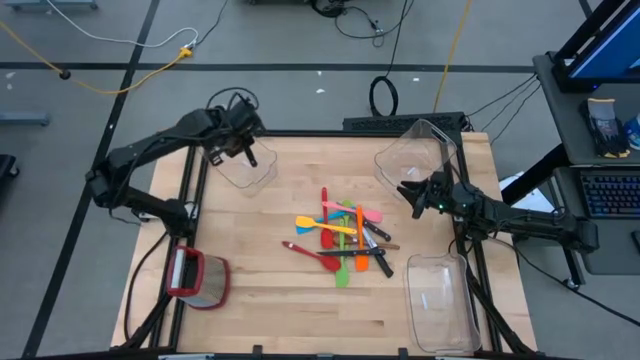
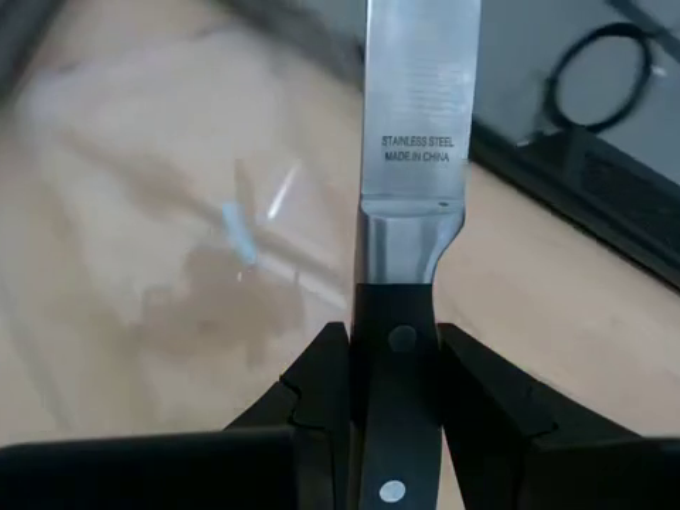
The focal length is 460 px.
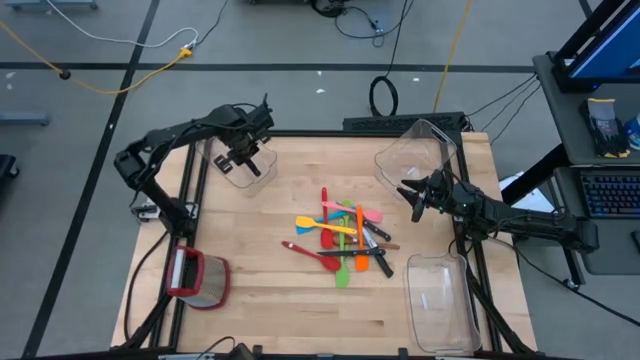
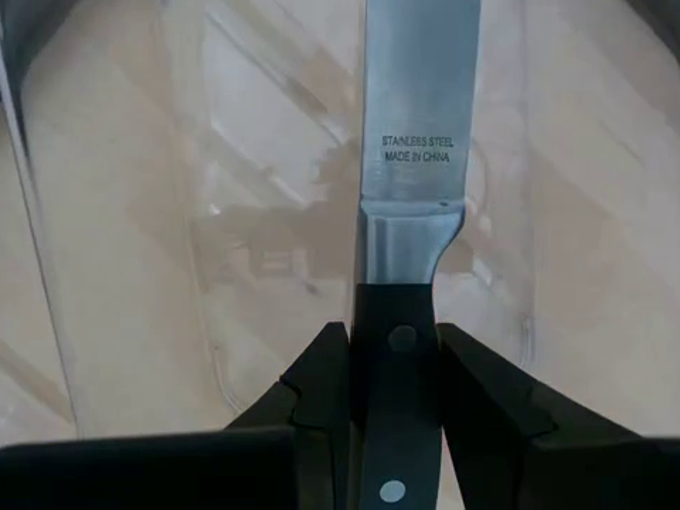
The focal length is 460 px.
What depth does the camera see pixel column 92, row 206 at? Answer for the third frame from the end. 25.6 cm
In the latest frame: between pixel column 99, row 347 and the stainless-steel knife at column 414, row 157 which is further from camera pixel column 99, row 347
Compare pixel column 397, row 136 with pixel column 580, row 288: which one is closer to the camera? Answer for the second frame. pixel column 397, row 136
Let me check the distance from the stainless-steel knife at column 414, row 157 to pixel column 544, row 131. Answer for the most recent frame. 13.1 cm
